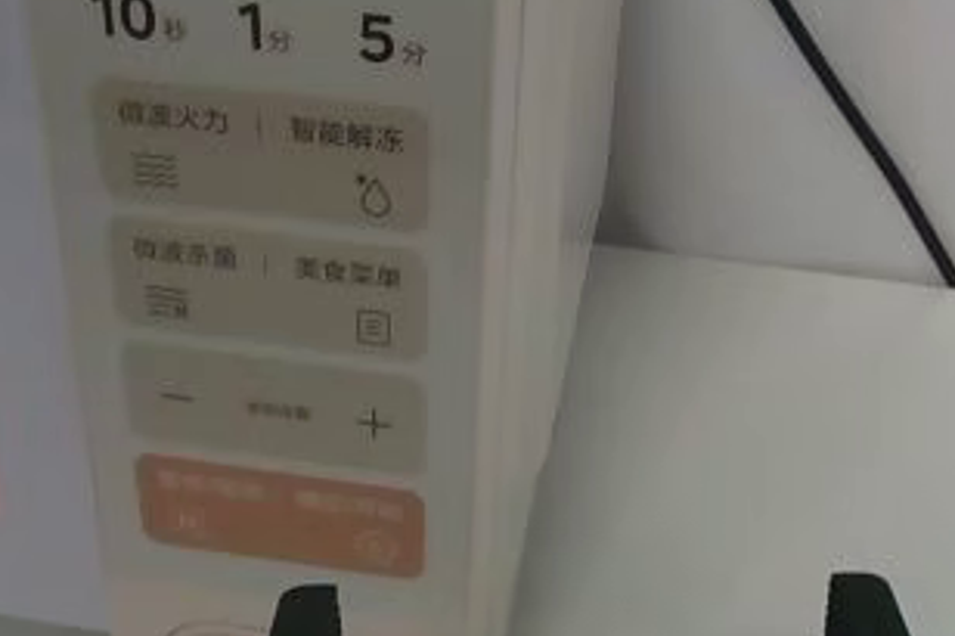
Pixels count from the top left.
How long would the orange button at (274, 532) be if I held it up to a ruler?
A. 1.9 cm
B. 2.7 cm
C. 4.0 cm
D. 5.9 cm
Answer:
D. 5.9 cm
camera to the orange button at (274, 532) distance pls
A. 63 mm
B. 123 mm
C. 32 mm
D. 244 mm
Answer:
D. 244 mm
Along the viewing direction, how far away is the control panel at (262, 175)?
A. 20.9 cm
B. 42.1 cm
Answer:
A. 20.9 cm
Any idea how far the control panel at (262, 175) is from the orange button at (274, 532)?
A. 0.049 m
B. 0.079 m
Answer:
B. 0.079 m
